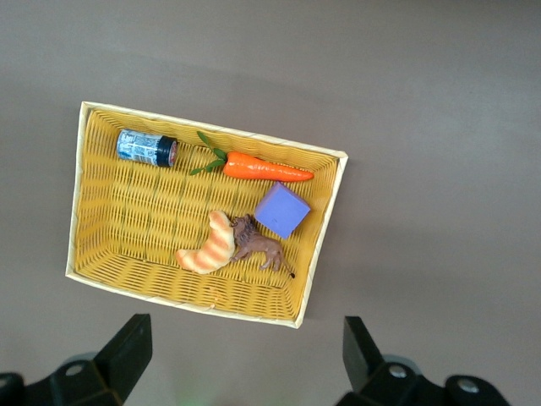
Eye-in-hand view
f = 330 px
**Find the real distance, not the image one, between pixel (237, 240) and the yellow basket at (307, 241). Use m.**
About 0.115 meters apart.

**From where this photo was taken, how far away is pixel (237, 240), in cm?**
That's 54.2 centimeters.

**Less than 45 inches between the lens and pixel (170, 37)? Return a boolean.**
True

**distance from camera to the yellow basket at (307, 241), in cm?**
Estimated at 53.3 centimeters.

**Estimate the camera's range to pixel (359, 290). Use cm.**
It's 58.5 centimeters away.

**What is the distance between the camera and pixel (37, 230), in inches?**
22.4 inches, roughly.

